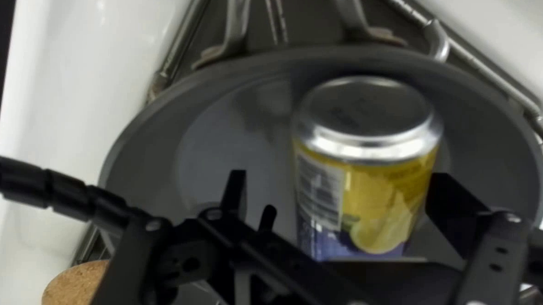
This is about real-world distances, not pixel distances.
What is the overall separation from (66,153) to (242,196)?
0.16 meters

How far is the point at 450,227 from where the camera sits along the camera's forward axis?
139mm

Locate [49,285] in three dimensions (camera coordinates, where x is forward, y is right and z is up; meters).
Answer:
(0.262, -0.171, -0.103)

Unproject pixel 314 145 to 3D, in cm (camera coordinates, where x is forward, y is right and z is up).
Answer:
(12.4, 1.6, 0.3)

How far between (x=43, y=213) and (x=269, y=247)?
0.25 metres

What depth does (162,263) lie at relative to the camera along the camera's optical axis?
9.9cm

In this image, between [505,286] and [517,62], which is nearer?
[505,286]

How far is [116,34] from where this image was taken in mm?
183

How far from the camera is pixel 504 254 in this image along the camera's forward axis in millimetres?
90

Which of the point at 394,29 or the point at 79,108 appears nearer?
the point at 394,29

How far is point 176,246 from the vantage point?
11.0cm

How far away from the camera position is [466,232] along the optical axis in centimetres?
12.9

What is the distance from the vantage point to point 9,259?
0.30 m

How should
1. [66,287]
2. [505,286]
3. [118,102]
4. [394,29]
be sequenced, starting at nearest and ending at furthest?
[505,286]
[394,29]
[118,102]
[66,287]

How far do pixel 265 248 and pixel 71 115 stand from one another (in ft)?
0.60

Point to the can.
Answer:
[366, 202]

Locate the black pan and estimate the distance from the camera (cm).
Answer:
[316, 58], 11.8 cm

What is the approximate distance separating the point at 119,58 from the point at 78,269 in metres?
0.16

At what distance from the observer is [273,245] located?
93 millimetres
